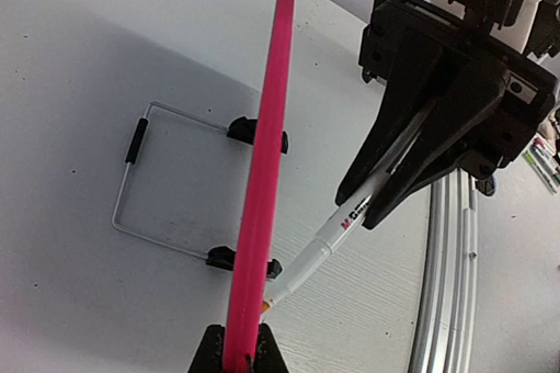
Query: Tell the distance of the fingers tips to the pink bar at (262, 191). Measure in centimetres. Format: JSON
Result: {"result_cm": 4.5}
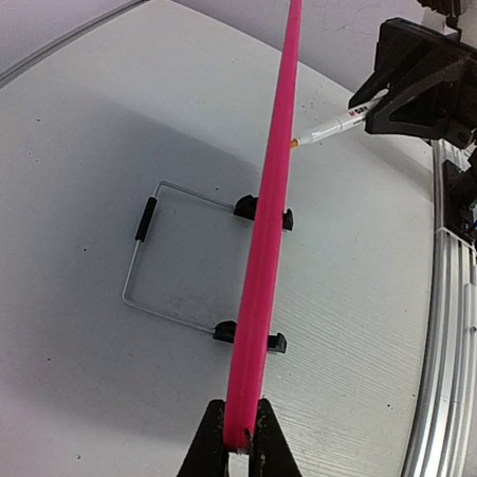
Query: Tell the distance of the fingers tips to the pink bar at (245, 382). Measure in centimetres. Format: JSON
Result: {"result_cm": 3.4}
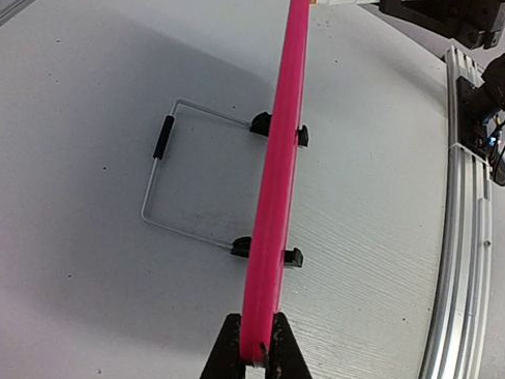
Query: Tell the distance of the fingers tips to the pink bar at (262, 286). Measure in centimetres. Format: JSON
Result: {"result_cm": 3.4}
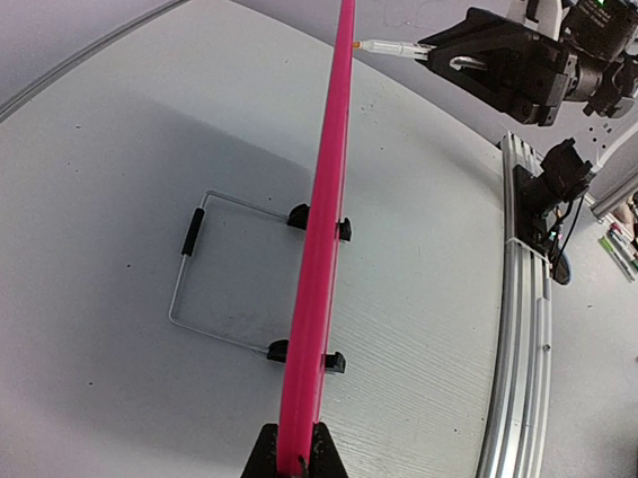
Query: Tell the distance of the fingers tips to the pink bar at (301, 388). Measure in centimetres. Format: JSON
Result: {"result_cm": 3.5}
